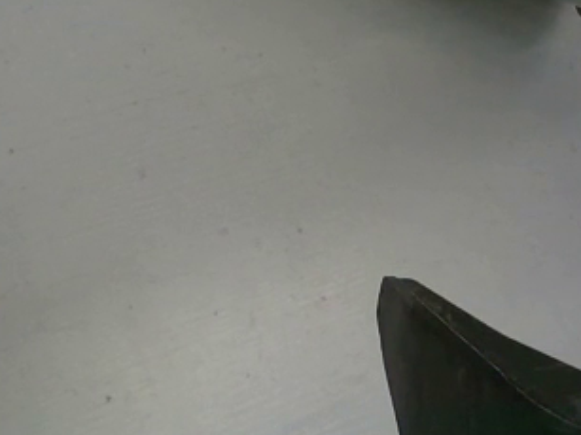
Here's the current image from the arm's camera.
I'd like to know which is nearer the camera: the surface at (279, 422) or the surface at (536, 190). the surface at (279, 422)
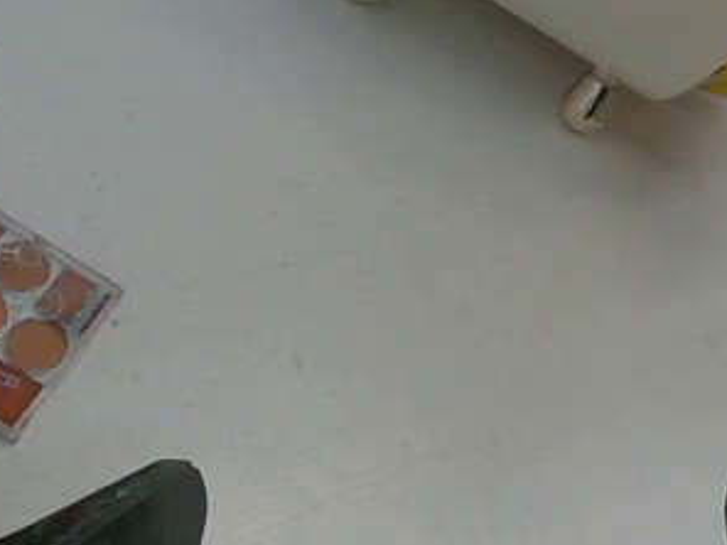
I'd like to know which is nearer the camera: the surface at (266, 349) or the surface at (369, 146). the surface at (266, 349)
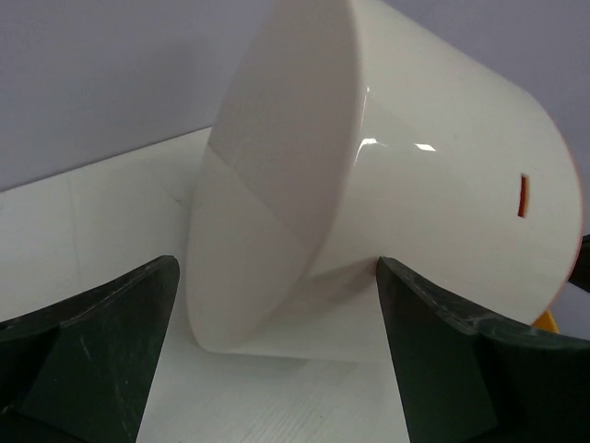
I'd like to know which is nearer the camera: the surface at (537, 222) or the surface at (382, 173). the surface at (382, 173)
